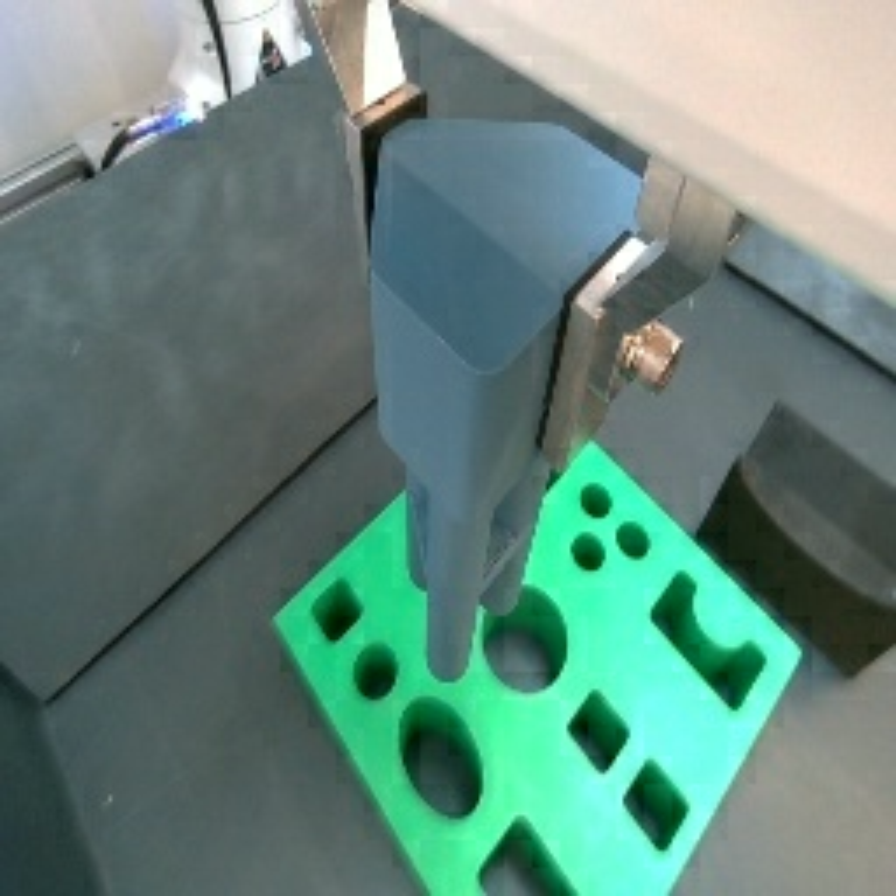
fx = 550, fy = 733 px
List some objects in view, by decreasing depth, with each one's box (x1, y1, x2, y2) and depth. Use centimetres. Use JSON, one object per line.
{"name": "black curved block", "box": [700, 406, 896, 676], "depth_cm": 41.0}
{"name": "green board with holes", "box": [276, 448, 798, 896], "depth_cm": 33.5}

